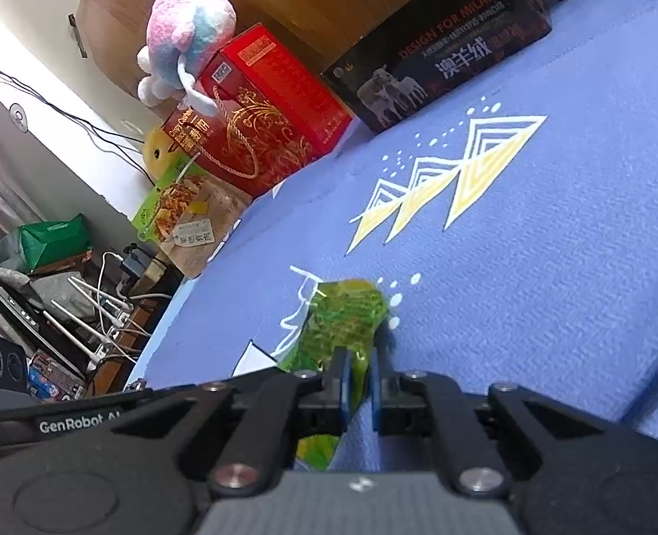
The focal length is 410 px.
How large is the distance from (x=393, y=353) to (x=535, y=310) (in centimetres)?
6.2

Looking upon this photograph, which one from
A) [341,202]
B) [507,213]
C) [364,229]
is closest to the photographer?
[507,213]

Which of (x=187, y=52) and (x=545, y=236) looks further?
(x=187, y=52)

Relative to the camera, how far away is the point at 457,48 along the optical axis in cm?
28.6

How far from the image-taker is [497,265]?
0.471 ft

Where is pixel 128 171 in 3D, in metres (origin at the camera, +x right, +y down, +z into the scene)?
(-0.444, -0.208, 0.824)

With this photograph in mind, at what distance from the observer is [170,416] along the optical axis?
80 millimetres

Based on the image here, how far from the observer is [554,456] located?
0.055 meters

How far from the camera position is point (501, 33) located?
25.9cm

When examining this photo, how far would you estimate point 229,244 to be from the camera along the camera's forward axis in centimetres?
56.3

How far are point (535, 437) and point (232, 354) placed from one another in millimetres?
259

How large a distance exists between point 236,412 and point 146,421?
21 millimetres

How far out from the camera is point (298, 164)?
0.534 meters

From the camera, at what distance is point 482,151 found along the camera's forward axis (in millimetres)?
204

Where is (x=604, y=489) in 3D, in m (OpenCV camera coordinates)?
(0.039, 0.033, 0.045)

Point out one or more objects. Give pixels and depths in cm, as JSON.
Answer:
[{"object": "red gift box", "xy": [258, 112], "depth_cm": 49.0}, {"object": "snack pouch", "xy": [191, 224], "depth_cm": 60.9}, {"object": "plush toy", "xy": [185, 34], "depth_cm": 41.8}]

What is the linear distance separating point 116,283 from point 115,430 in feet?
3.047

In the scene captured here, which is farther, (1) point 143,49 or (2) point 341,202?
(1) point 143,49
